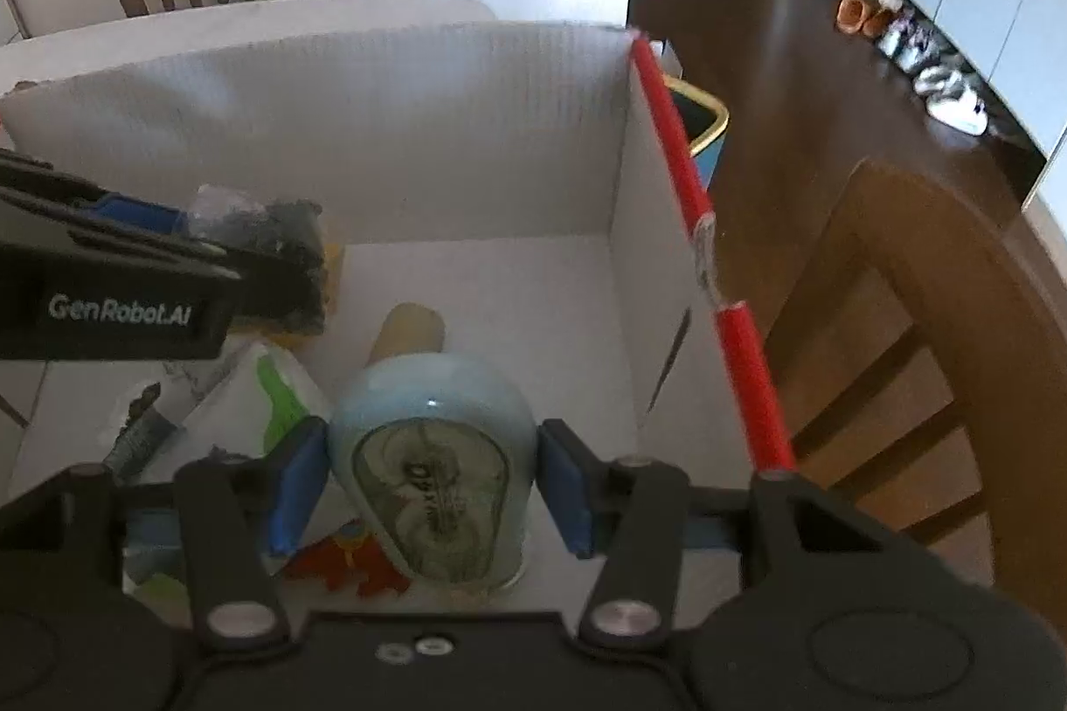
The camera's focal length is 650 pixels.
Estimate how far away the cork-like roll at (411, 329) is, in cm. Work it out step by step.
True size ≈ 2.7 cm
Edge pixels: (377, 337), (443, 322)
Apparent size = √((443 - 377)² + (337 - 322)²) = 68 px
Depth = focal length · true size / apparent size = 650 · 2.7 / 68 = 25.8 cm
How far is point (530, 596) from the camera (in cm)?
20.1
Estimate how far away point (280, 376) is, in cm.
17.5
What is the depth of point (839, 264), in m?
0.349
